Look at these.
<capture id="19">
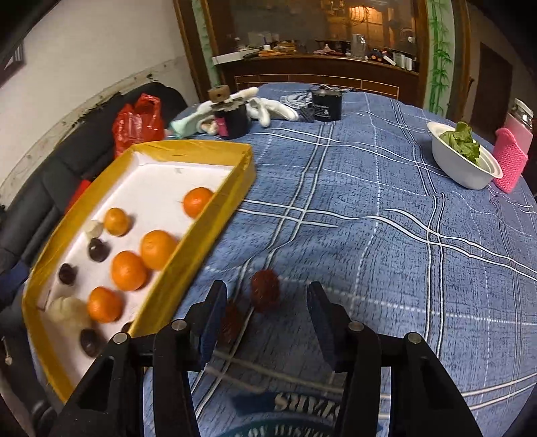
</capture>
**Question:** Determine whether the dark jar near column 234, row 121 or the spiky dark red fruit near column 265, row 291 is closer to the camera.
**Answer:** the spiky dark red fruit

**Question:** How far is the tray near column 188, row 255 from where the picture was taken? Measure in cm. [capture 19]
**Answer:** 15.0cm

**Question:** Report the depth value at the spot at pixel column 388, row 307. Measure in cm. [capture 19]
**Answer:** 12.9cm

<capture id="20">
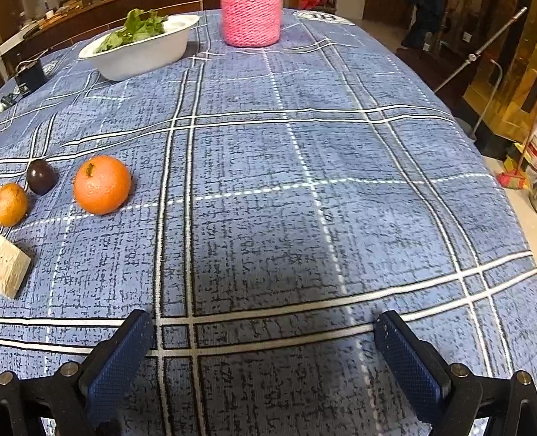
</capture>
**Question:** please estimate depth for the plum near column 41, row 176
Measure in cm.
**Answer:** 14.4cm

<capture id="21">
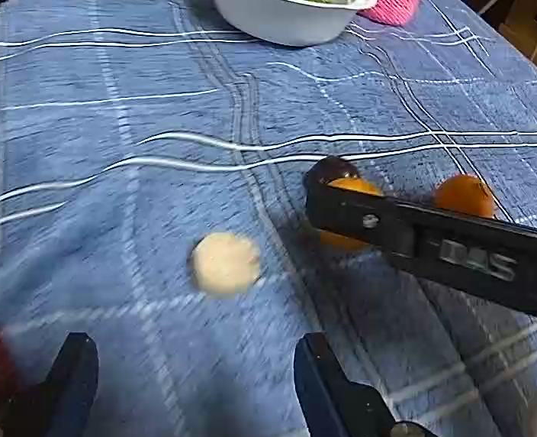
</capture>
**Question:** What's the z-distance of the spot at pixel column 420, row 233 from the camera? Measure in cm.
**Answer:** 13.2cm

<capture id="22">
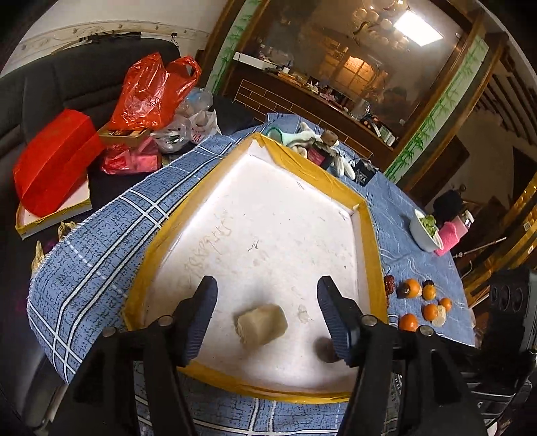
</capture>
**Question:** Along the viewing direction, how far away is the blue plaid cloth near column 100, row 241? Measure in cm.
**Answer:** 12.7cm

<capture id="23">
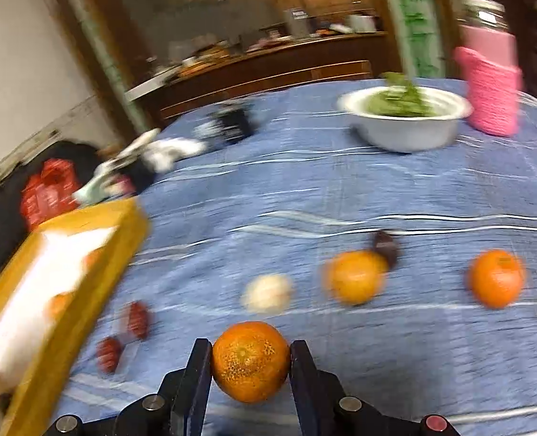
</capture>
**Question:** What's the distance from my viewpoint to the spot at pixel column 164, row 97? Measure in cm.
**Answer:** 127.9cm

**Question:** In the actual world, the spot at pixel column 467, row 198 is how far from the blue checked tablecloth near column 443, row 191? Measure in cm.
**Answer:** 2.5cm

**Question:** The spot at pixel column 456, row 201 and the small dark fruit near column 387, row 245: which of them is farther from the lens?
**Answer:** the spot at pixel column 456, row 201

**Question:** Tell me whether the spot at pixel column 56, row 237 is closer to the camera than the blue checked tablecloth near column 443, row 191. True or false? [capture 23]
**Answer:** false

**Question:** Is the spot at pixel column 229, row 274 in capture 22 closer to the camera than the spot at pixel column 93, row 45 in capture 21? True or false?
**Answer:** true

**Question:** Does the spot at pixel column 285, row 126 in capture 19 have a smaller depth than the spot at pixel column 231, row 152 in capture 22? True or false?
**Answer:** false

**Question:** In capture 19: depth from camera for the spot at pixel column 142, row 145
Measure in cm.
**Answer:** 26.9cm

